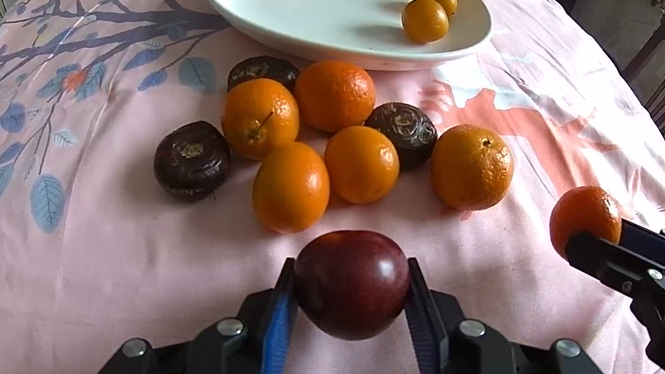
open gripper how much for the dark red plum (millimeters)? No need to be exact. Don't use digits. -> thirty-six millimetres
Please tell me the depth of the white plate as seen from the camera. Give it in millimeters. No need to be exact. Don't use digits. -> two hundred thirty-seven millimetres
How far does the camera sit from the pink tablecloth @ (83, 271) (millimeters)? No need to be exact. Don't use digits. -> one hundred seventeen millimetres
What's the range from the camera to the dark red plum (millimeters)? No need to be exact. Don't use digits. -> ninety-three millimetres
